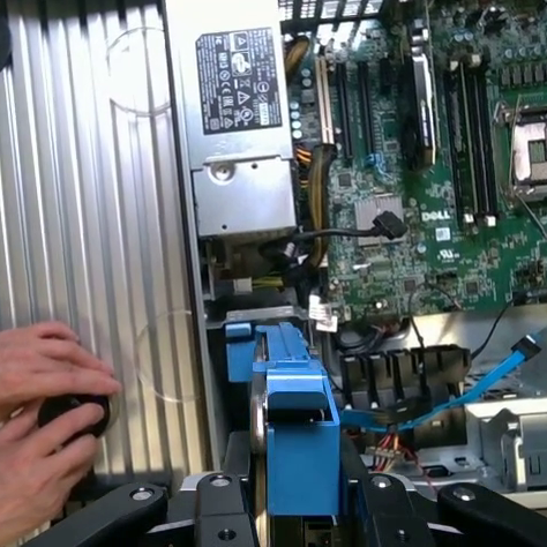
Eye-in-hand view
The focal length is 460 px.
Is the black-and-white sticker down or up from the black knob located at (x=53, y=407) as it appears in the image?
up
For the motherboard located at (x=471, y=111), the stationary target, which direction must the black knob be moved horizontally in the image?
right
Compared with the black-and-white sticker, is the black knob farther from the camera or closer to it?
farther
